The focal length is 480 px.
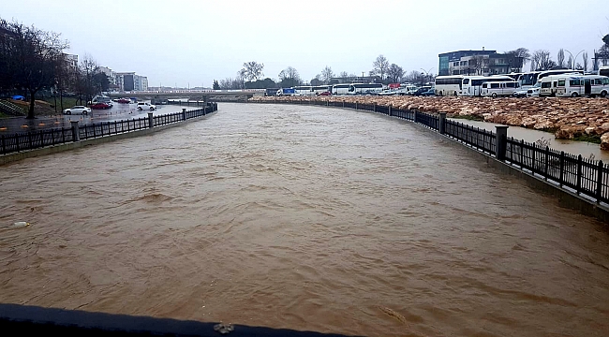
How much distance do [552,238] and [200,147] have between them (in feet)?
61.0

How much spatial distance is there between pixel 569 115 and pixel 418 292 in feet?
76.6

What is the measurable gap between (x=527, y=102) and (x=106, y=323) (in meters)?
41.9

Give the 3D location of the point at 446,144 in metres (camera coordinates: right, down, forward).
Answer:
(6.88, -1.16, 23.05)

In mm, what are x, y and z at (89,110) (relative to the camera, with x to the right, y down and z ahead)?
(-25211, -6756, 55719)

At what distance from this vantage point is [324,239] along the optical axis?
9.48m

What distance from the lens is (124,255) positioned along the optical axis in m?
8.70

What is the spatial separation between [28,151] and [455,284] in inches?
762

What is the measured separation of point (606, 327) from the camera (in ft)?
19.3

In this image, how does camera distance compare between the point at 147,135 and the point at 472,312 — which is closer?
the point at 472,312

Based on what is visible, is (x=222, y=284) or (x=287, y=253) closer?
(x=222, y=284)

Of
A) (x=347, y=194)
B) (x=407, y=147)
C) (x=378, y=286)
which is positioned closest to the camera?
(x=378, y=286)

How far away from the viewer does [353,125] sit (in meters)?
36.5

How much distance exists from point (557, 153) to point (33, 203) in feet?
44.5

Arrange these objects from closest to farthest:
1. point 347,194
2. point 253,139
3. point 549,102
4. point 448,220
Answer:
1. point 448,220
2. point 347,194
3. point 253,139
4. point 549,102

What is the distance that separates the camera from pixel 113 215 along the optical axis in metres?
11.3

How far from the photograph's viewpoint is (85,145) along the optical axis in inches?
984

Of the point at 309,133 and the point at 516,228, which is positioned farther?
the point at 309,133

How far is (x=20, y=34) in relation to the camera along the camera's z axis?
150 ft

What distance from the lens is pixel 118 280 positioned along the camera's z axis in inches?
298

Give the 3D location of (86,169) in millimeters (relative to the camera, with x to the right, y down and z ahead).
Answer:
(-8222, 53, 17938)

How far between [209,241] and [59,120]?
4100 cm

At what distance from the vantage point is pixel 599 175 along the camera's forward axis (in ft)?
30.9
